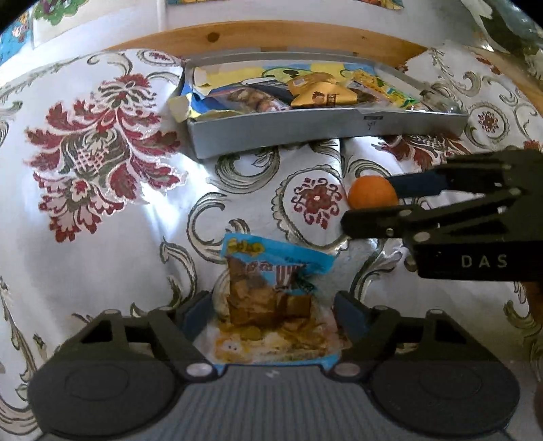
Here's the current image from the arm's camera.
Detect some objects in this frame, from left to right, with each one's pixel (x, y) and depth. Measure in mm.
gray box: [210, 138], 189 mm
clear plastic snack packet: [241, 98], 239 mm
clear plastic snack packet: [275, 315], 134 mm
blue snack bag: [285, 267], 143 mm
yellow snack packet: [296, 86], 257 mm
yellow snack packet: [319, 94], 211 mm
gold snack packet: [399, 99], 229 mm

